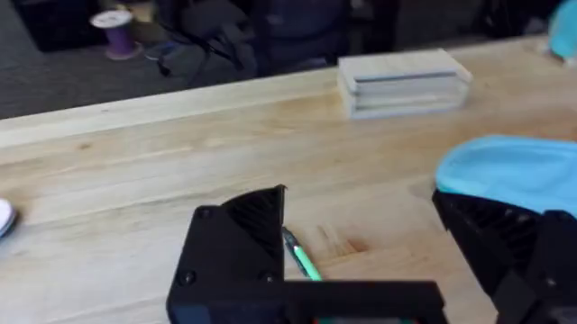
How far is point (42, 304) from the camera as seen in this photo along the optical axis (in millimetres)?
354

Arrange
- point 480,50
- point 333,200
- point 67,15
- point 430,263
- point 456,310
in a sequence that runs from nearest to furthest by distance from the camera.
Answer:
point 456,310, point 430,263, point 333,200, point 480,50, point 67,15

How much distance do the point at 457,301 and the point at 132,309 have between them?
32.8 cm

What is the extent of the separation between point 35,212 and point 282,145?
34.7 cm

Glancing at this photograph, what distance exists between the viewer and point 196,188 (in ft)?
1.460

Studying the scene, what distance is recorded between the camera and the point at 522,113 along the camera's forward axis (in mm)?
491

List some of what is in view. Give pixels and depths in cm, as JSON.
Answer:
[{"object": "green pen", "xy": [302, 257], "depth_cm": 35.9}]

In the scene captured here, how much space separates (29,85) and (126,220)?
96.91 inches

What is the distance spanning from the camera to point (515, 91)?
529mm

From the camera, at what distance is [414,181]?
422 mm

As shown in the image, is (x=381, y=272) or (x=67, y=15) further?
(x=67, y=15)

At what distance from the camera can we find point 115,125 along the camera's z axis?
1.816 ft

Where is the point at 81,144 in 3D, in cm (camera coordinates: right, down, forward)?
(-32.9, -3.4, 52.8)

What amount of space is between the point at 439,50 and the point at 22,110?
2.417 m

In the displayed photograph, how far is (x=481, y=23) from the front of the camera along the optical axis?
6.962 feet

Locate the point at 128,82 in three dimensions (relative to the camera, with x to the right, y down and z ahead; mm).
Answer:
(-1052, -556, 2194)

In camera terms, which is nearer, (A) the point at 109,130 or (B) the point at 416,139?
(B) the point at 416,139

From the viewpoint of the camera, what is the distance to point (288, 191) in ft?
1.408
